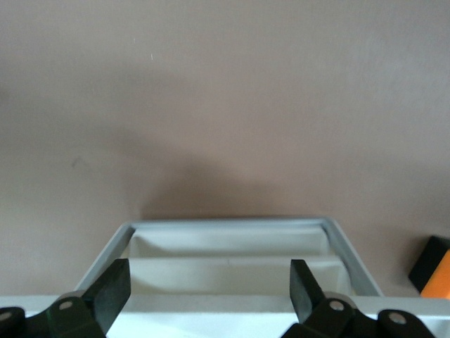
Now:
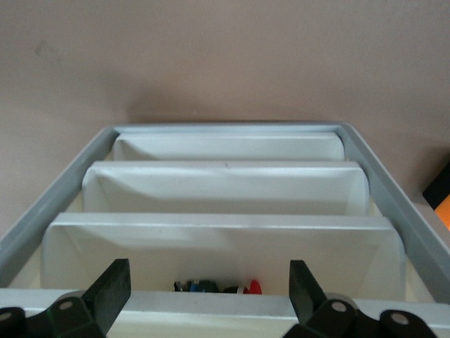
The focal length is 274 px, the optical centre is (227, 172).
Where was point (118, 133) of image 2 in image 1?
[134, 229]
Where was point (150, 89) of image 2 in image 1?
[163, 192]
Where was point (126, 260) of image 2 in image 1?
on the gripper
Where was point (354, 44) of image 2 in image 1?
[327, 157]
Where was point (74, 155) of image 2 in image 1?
[91, 247]
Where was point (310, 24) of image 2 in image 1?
[291, 144]
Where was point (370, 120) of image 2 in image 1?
[350, 214]
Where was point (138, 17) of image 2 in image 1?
[157, 140]
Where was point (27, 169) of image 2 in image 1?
[45, 259]
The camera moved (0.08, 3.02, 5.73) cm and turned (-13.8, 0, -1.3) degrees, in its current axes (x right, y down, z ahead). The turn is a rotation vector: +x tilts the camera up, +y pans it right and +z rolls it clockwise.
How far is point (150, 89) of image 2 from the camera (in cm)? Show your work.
Match in image 1: (163, 192)
Lens distortion: small
Without the rotation = (163, 192) rotated by (13.8, 0, 1.3) degrees = (163, 124)
Shift in y = 124 - 89 = 35 px
Pixels from centre = 124 - 172 = -48 px
Depth = (focal length * move down - pixels from centre * move ahead) / shift = (274 * 3.02 - (-48) * 5.73) / 35 = (827.48 - (-275.04)) / 35 = 1102.52 / 35 = 31.5 cm
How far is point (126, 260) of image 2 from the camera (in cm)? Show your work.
Match in image 1: it moves with the camera, so can't triangulate
Depth by eye ≈ 14.7 cm
